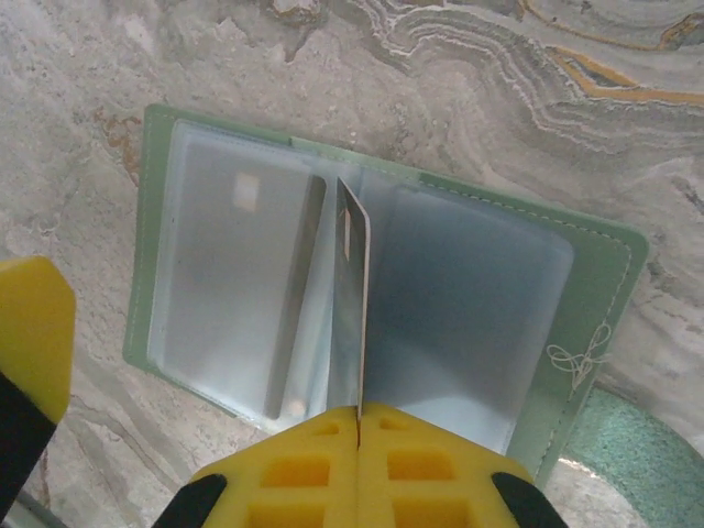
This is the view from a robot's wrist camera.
<question>distance from camera to the point at column 650, row 321?
[A] 0.175 m [B] 0.104 m</question>
<answer>[B]</answer>
<question>Based on this photo, what's the distance between the point at column 425, row 274 and the point at column 151, row 176?
[A] 0.116 m [B] 0.065 m</question>
<answer>[A]</answer>
<question>Find out if the point at column 197, row 119 is farther than 0.3 m from the camera
[A] No [B] Yes</question>
<answer>[A]</answer>
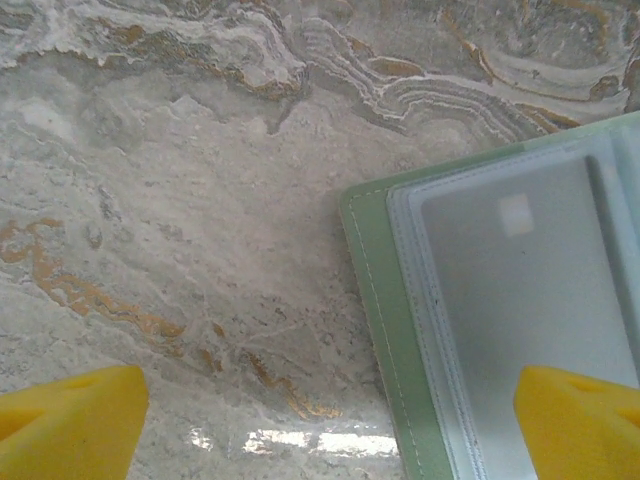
<question>distance from camera to the point at column 165, row 82?
[A] 0.118 m [B] 0.056 m [C] 0.250 m</question>
<answer>[A]</answer>
<question>Based on this photo, what's the distance between the point at column 207, row 402 and the point at column 403, row 282?
[A] 0.070 m [B] 0.020 m [C] 0.038 m</question>
<answer>[A]</answer>
<question>Find out if the point at column 207, row 402 is farther than 0.063 m from the camera
[A] No [B] Yes</question>
<answer>[B]</answer>
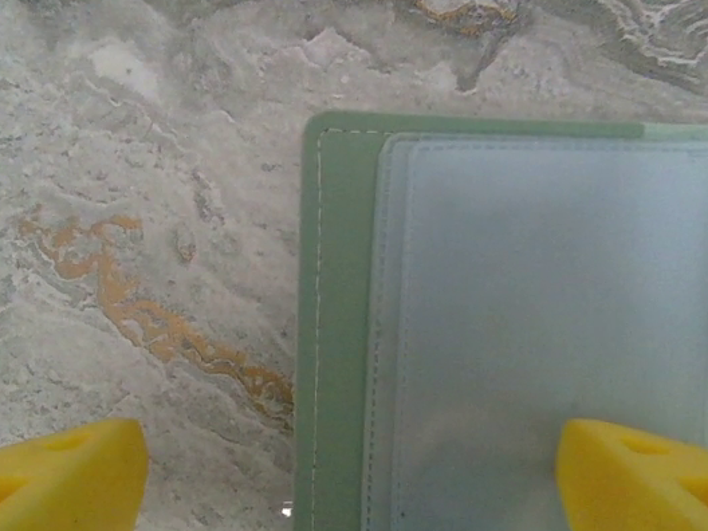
<question>distance from camera to the point at column 260, row 299?
[A] 0.038 m [B] 0.105 m [C] 0.063 m</question>
<answer>[B]</answer>
<question>Based on this photo, what's the distance between the point at column 260, row 299 and the point at column 34, row 158?
[A] 0.089 m [B] 0.057 m [C] 0.037 m</question>
<answer>[B]</answer>
<question>Find out if the point at column 275, row 162 is farther than 0.2 m from the camera
[A] Yes [B] No</question>
<answer>[B]</answer>
